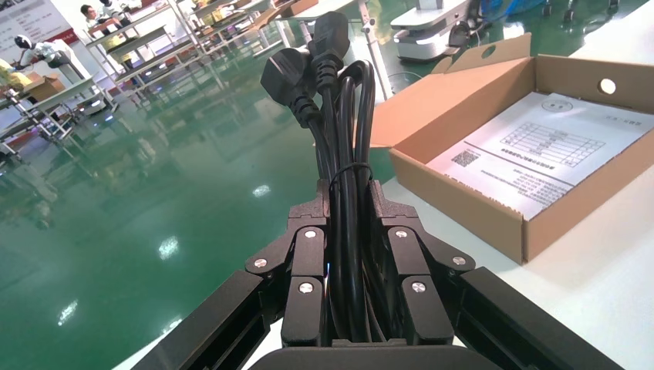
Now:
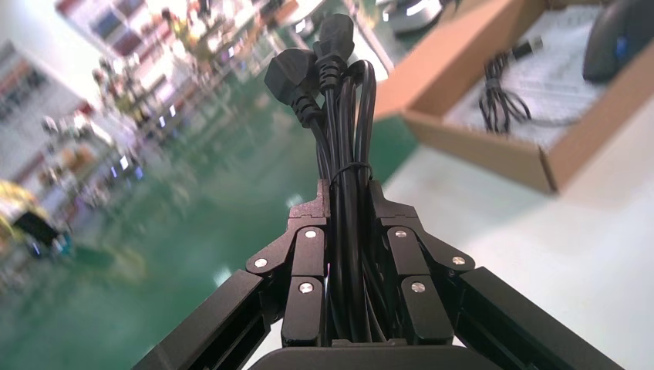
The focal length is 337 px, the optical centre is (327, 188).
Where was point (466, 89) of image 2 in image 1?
[452, 143]
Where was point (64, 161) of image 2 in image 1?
[29, 81]
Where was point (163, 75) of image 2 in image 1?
[163, 27]
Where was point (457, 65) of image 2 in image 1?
[450, 117]
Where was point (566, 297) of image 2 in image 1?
hidden
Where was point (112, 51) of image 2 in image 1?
out of view
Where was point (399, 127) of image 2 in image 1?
[383, 156]
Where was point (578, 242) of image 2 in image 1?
hidden
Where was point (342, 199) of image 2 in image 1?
on the gripper
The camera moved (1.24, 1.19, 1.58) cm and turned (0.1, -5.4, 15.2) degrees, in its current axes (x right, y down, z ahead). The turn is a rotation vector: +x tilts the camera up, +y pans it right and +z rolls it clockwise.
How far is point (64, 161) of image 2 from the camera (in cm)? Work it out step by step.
Same point in image 1: (29, 81)
Lens distortion: small
Corrected for the turn = (29, 81) rotated by (-0.1, 5.4, -15.2) degrees = (66, 161)
Disparity in x = 66 - 64 = 2 px, too small to triangulate
Estimated depth ≈ 389.9 cm
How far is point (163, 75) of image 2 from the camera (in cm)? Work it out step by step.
Same point in image 1: (163, 27)
Lens distortion: small
Corrected for the turn = (163, 27) rotated by (-0.1, 5.4, -15.2) degrees = (166, 77)
Disparity in x = 166 - 163 = 3 px, too small to triangulate
Estimated depth ≈ 385.5 cm
